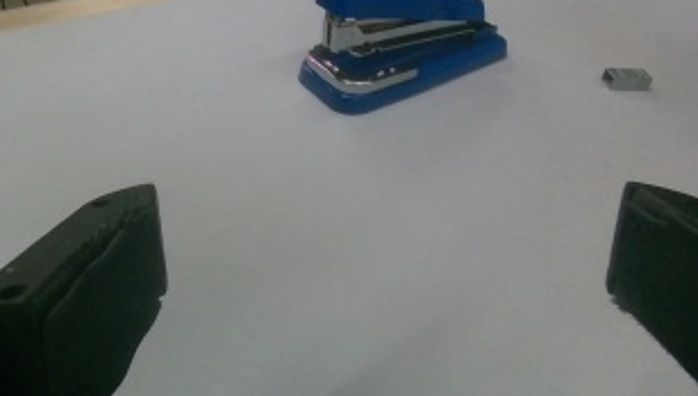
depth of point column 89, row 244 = 7 cm.
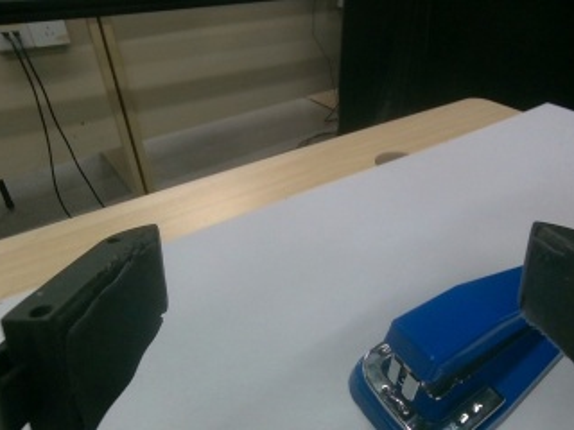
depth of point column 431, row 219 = 30 cm.
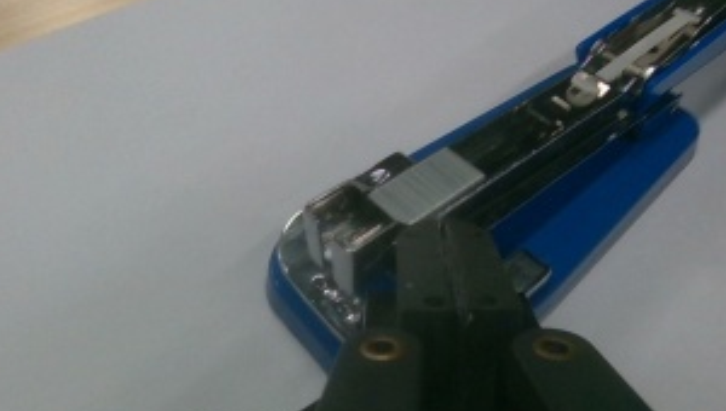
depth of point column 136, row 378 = 12 cm.
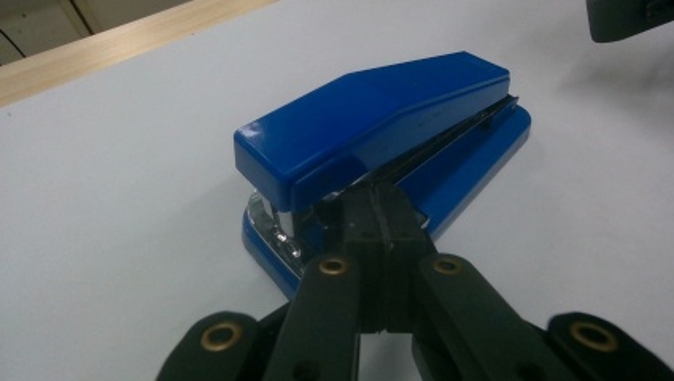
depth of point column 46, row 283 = 12 cm.
